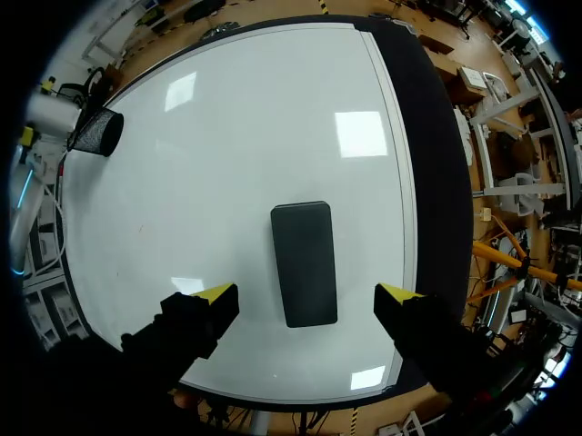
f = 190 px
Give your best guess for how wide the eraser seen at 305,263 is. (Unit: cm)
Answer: To grasp the eraser seen at 305,263, the gripper must open about 4.6 cm.
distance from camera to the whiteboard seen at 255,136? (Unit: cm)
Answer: Looking through the camera, the whiteboard seen at 255,136 is about 18.1 cm away.
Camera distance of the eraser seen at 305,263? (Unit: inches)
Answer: The range from the camera to the eraser seen at 305,263 is 5.9 in.
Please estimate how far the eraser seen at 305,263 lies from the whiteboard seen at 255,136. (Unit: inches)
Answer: The eraser seen at 305,263 and the whiteboard seen at 255,136 are 5.3 in apart.
